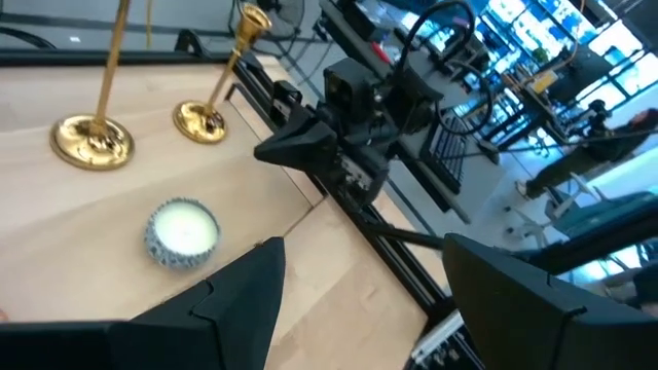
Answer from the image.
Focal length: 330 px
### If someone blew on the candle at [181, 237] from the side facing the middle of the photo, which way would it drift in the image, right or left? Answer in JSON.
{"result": "left"}

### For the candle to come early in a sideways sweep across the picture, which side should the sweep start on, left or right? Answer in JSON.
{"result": "left"}

